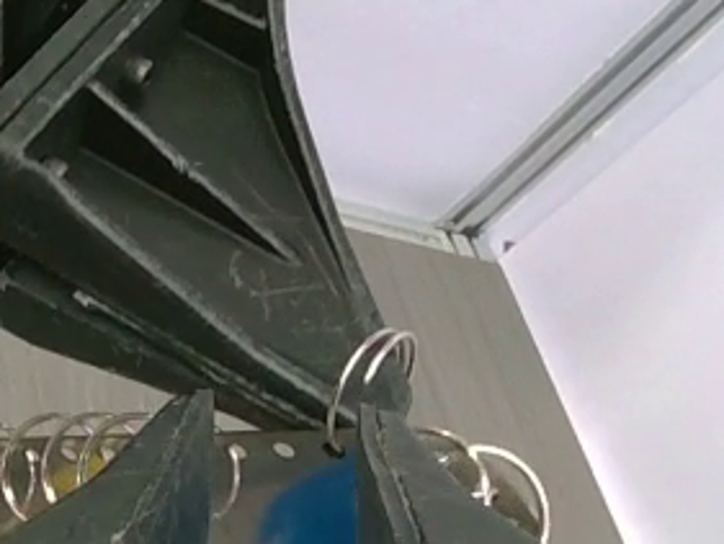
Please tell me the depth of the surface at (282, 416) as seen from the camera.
6.8 in
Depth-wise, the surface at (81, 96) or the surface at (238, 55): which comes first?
the surface at (81, 96)
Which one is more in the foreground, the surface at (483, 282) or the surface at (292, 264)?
the surface at (292, 264)
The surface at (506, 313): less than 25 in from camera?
nope
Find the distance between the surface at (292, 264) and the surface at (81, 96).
1.8 in
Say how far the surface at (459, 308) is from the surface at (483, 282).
2.4 in
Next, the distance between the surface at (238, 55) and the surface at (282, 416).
2.9 in
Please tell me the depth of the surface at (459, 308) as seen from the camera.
35.5 in
